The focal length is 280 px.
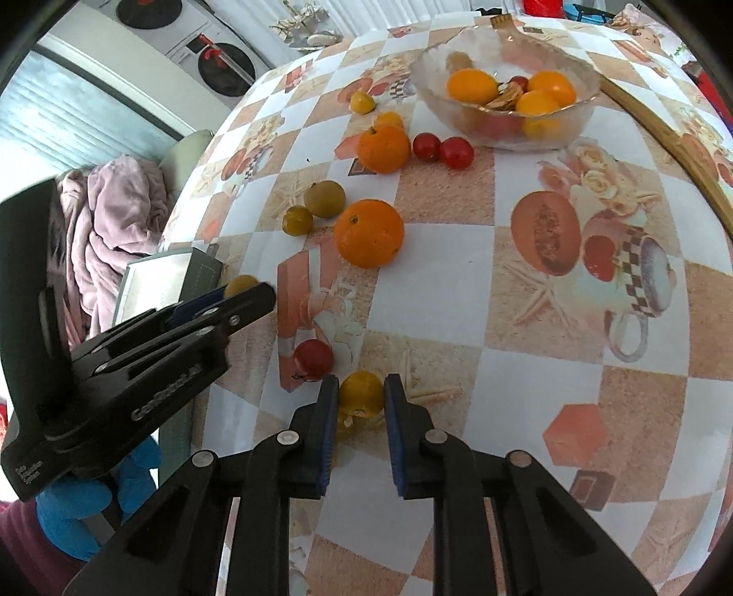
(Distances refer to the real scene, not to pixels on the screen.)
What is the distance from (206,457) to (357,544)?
0.383 feet

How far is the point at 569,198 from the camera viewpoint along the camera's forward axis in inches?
4.63

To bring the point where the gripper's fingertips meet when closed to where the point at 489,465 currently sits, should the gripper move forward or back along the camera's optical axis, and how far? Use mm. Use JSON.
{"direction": "back", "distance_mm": 63}

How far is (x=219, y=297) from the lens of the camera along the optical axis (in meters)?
0.164

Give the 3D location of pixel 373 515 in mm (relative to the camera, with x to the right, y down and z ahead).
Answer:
(8, 109, 124)

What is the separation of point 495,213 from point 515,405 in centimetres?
10.2

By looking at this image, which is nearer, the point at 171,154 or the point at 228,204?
the point at 228,204

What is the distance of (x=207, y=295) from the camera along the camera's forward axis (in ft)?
0.525

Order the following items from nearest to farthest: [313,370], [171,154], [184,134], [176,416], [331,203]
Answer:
[313,370] < [331,203] < [176,416] < [171,154] < [184,134]

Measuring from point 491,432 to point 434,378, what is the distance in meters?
0.039

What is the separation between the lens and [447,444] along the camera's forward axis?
0.236 ft

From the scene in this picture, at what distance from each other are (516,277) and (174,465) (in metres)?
0.295

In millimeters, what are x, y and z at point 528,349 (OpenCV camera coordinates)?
(79, 17, 114)

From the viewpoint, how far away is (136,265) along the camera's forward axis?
293 millimetres

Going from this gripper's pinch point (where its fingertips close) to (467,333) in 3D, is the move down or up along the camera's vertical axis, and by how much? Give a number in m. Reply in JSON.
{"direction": "up", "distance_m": 0.026}

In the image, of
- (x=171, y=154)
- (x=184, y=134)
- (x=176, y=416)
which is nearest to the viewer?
(x=176, y=416)

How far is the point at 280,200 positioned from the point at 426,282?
15.5cm

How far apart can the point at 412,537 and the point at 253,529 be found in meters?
0.112

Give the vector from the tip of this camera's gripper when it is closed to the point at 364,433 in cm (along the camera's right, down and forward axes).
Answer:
(0.2, 2.7, 1.1)

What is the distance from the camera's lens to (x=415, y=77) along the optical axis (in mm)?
133

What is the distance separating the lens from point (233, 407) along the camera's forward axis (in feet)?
0.615

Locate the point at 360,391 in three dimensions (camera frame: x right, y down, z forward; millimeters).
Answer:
(1, 33, 115)

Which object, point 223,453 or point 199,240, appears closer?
point 223,453

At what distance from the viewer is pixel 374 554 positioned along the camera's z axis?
0.378 ft

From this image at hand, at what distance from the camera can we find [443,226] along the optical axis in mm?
150

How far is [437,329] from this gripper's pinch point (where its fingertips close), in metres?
0.048
